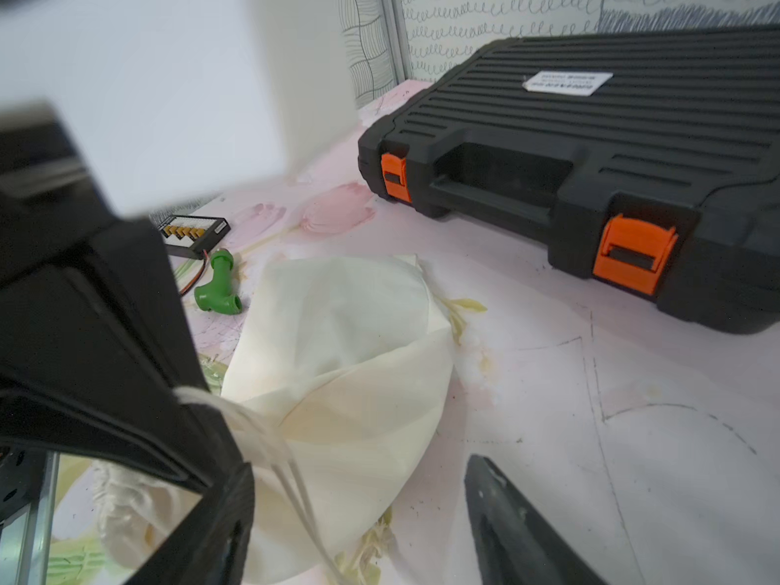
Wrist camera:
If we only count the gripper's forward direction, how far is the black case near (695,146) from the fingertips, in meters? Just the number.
0.17
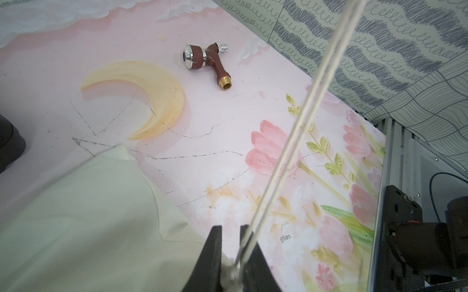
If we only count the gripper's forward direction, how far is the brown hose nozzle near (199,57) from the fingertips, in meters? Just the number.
0.27
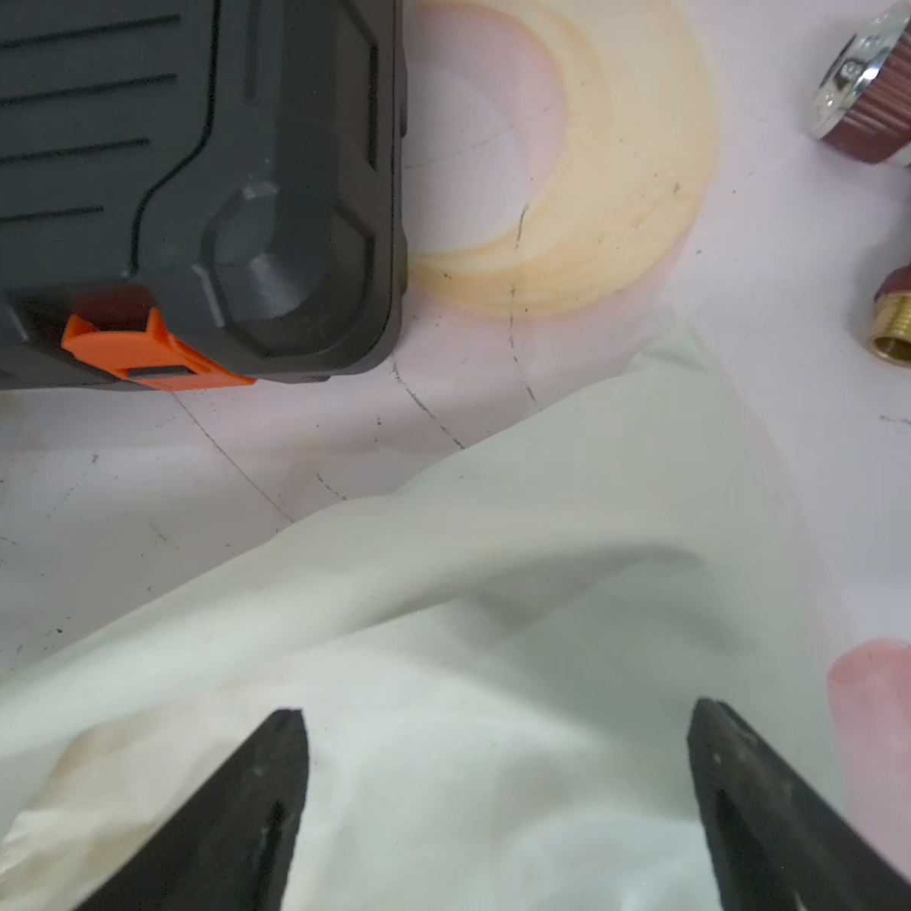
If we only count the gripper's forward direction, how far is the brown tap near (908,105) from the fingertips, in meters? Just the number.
0.13
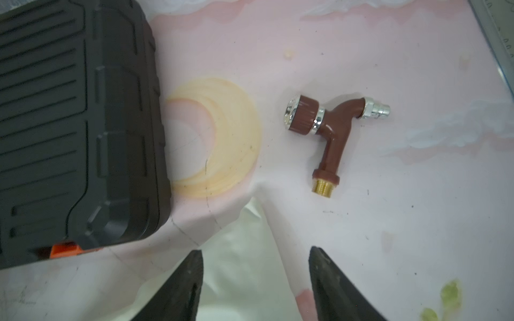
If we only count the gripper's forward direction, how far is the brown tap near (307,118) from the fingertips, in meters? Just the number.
0.12
